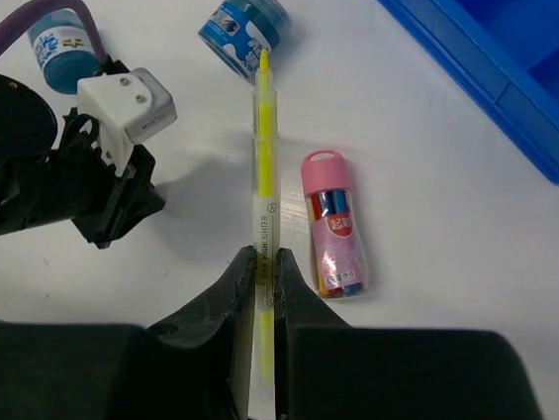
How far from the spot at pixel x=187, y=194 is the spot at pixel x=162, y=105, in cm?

15.9 cm

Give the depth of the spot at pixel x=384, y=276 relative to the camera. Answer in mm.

350 mm

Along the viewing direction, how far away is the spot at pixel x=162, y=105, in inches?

10.5 in

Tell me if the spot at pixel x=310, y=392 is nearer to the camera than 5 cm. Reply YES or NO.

YES

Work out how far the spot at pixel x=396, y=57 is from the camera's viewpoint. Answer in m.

0.370 m

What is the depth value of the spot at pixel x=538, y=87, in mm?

256 mm

